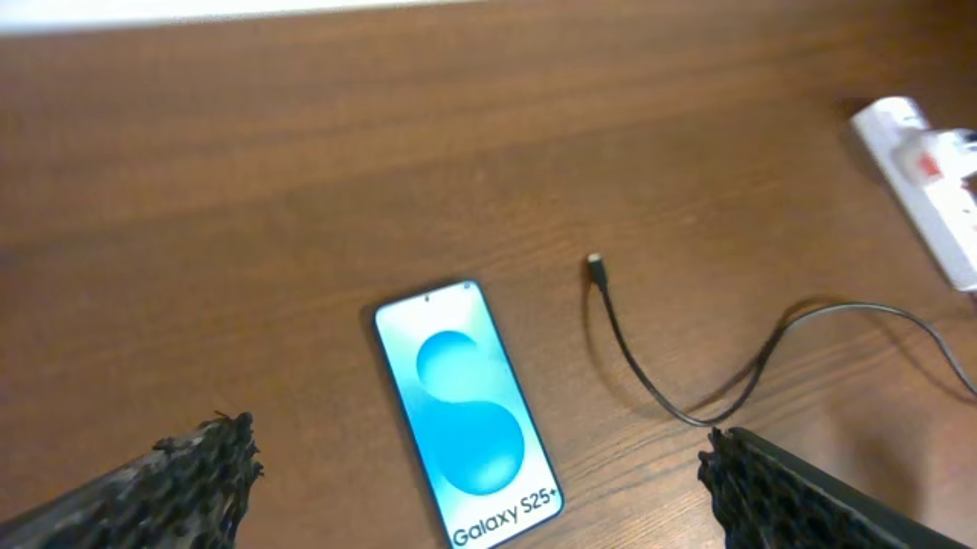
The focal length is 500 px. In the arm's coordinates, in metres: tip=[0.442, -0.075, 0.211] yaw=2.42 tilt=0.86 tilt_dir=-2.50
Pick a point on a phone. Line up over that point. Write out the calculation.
Phone: pixel (493, 485)
Spot straight below the gripper: (399, 463)
Offset right in the image ≈ 0.057 m
Offset up in the image ≈ -0.012 m
Image right, in the arm's axes = (cos(yaw), sin(yaw)) = (cos(2.42), sin(2.42)) = (-0.751, 0.661)
Image up, in the arm's axes = (-sin(yaw), cos(yaw)) = (-0.661, -0.751)
Move = offset right * image right + offset up * image up = 0.057 * (-0.751, 0.661) + (-0.012) * (-0.661, -0.751) = (-0.035, 0.047) m
New position = tip + move = (0.442, -0.075) + (-0.035, 0.047) = (0.407, -0.028) m
Length of the move = sqrt((-0.035)^2 + 0.047^2) = 0.059 m
Already lined up (within 0.02 m)? 0.059 >= 0.02, so no
